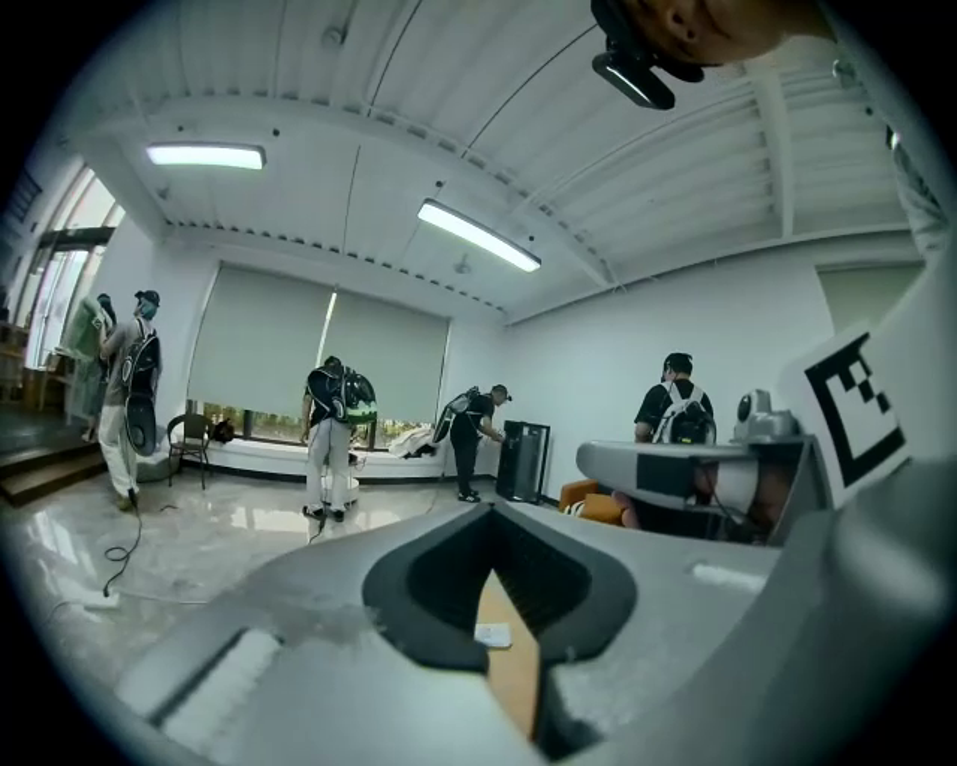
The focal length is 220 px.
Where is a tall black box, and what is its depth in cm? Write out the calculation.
Pixel: (522, 458)
Edge pixels: (499, 458), (545, 465)
Span in the image = √((545 - 499)² + (465 - 458)²) = 47 px
Actual span ≈ 61.0 cm
Depth = focal length × actual span / span in the image = 220 × 61.0 / 47 = 285.5 cm
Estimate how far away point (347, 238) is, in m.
2.02
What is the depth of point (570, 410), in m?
2.59
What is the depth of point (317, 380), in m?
1.59
